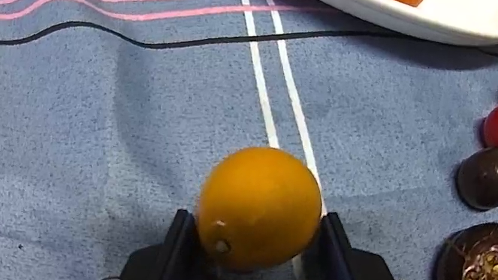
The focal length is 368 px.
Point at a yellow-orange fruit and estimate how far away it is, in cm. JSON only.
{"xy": [260, 208], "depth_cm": 9.5}
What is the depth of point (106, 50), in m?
0.150
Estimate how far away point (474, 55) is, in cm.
18.9
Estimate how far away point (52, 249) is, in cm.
10.8
